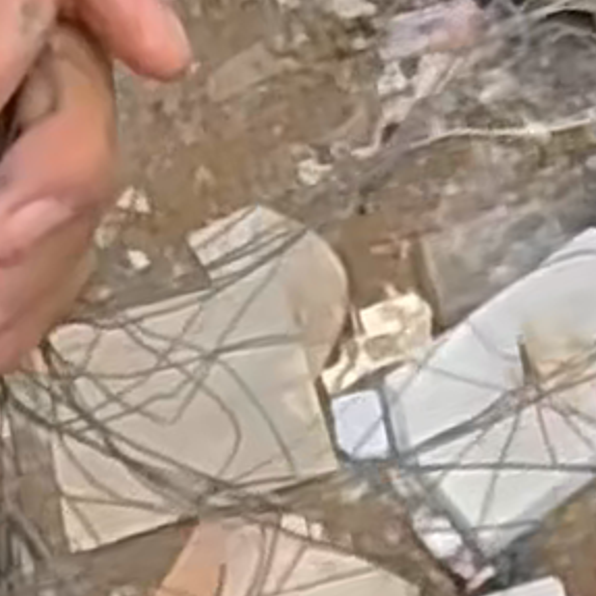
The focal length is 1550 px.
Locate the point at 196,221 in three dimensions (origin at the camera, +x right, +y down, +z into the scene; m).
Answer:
(-0.114, -0.086, 1.740)

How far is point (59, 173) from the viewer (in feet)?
1.005

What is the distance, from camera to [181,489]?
1.624 metres

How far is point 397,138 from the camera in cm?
177.6

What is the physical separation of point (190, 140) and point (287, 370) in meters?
0.313

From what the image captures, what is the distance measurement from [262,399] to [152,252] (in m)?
0.218

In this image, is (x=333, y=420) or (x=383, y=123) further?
(x=383, y=123)

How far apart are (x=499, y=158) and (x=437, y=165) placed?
2.84 inches

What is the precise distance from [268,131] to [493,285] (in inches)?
13.15

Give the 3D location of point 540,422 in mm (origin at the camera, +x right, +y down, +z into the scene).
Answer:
(251, 128, 1609)

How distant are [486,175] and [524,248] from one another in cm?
11.0

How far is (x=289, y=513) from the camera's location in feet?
5.252

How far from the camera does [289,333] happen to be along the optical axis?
65.82 inches

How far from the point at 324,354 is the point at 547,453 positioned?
0.253 metres

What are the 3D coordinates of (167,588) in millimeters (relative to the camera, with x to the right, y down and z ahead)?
(-129, 287, 1581)

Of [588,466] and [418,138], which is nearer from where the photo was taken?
[588,466]

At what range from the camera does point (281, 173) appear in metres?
1.764

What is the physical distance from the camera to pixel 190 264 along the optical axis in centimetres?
172.3

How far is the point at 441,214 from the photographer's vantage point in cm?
171.8

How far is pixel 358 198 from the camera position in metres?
1.740
